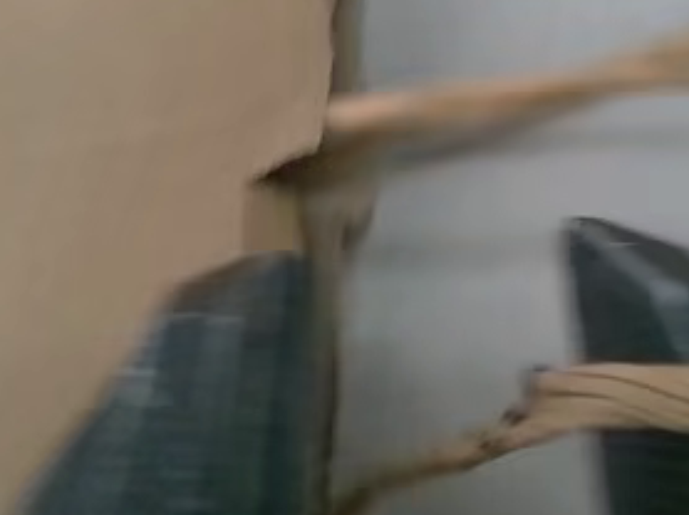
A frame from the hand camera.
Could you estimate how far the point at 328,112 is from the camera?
I'd estimate 13.6 centimeters.
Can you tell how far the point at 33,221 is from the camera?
It's about 14.5 centimeters away.
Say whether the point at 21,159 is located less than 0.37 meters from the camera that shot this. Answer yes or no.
Yes
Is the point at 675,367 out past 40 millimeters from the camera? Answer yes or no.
Yes
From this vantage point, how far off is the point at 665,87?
About 13.9 centimeters from the camera.
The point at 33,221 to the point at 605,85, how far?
The distance is about 8.6 centimeters.
